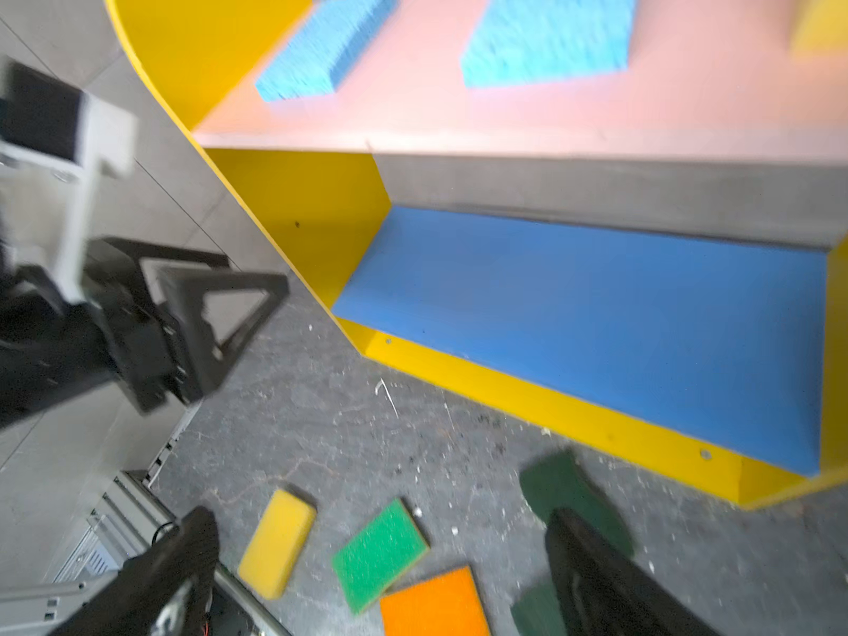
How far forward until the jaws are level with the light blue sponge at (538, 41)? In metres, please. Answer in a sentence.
Counting only the direction the gripper points, the light blue sponge at (538, 41) is ahead of the jaw tips by 0.146 m.
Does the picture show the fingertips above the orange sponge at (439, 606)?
Yes.
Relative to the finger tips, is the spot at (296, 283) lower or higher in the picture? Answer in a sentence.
In the picture, the spot at (296, 283) appears higher than the finger tips.
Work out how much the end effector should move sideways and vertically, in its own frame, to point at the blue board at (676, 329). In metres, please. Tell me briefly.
You'd move 0.287 m right and 0.076 m down.
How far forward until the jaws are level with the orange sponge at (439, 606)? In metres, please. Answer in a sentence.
Counting only the direction the gripper points, the orange sponge at (439, 606) is ahead of the jaw tips by 0.159 m.
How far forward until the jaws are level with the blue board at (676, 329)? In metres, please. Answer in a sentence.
Counting only the direction the gripper points, the blue board at (676, 329) is ahead of the jaw tips by 0.237 m.
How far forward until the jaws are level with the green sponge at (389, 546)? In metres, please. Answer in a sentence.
Counting only the direction the gripper points, the green sponge at (389, 546) is ahead of the jaw tips by 0.217 m.
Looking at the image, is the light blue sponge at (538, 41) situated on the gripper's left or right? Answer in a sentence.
Horizontally, the light blue sponge at (538, 41) is offset from the gripper to the right.
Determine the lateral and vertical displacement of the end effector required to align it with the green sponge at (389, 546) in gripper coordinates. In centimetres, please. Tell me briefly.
Go 1.3 cm right and 35.5 cm down.
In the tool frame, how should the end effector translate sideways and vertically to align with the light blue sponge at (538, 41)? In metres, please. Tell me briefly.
Shift 0.078 m right and 0.122 m up.
